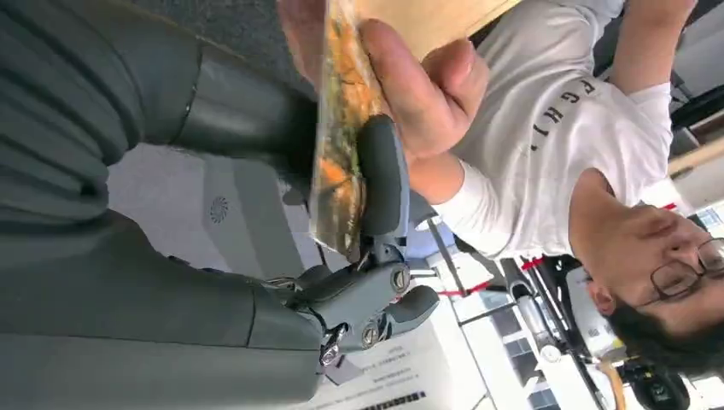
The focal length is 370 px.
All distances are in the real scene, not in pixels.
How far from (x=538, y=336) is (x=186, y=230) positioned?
208.7 cm

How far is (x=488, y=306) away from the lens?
4.75 m

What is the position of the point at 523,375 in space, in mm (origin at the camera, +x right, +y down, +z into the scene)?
(1958, 2041, 4463)

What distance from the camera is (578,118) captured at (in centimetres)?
67.2

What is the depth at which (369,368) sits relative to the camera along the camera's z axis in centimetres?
462.7

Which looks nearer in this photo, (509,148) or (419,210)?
(509,148)

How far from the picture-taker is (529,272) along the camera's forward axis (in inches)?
65.87

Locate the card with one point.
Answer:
[336,162]

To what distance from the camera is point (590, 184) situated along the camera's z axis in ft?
2.15

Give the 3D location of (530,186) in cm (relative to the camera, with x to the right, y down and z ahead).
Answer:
(29.5, -3.7, 64.8)

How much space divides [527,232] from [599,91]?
0.998 feet

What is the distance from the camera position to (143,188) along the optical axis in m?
1.81

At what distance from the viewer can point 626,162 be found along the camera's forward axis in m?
0.66

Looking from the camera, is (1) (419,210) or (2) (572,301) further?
(1) (419,210)

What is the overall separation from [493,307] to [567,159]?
4496 mm

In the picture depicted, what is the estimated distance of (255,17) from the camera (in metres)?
1.17

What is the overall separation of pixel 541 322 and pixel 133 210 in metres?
2.10

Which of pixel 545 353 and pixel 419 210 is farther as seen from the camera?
pixel 419 210
